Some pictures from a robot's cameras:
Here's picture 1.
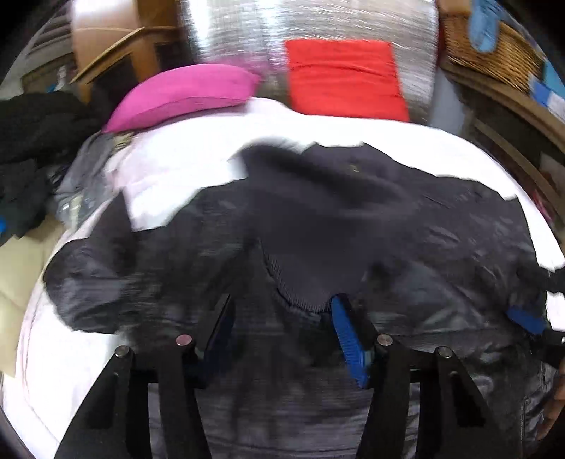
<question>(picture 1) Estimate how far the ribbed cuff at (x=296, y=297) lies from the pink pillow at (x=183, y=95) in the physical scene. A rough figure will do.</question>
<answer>It's about 46 centimetres.</answer>
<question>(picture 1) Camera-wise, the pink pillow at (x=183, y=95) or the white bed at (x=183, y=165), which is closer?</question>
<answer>That would be the pink pillow.</answer>
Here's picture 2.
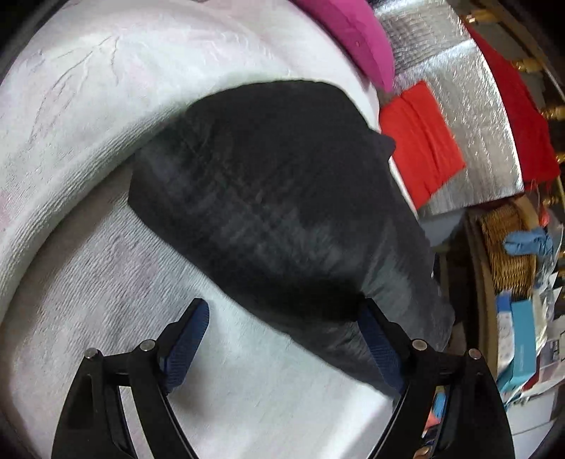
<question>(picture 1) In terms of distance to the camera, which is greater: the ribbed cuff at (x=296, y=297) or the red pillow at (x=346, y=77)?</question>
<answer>The more distant is the red pillow.</answer>
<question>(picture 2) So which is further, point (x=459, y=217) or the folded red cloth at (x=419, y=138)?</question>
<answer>It's point (x=459, y=217).</answer>
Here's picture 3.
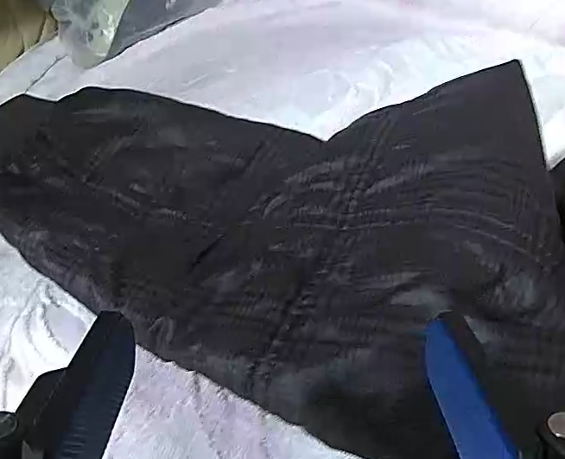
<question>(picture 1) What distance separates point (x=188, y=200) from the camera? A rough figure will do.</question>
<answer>Close to 27 centimetres.</answer>
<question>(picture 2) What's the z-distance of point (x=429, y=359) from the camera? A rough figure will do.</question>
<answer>Looks like 6 centimetres.</answer>
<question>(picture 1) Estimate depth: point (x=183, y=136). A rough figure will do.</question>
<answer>About 42 centimetres.</answer>
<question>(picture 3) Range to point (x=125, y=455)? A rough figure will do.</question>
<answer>Approximately 21 centimetres.</answer>
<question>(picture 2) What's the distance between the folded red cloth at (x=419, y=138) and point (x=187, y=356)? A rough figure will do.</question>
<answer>I get 90 centimetres.</answer>
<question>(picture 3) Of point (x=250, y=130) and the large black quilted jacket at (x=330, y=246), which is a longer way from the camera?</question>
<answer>My answer is point (x=250, y=130).</answer>
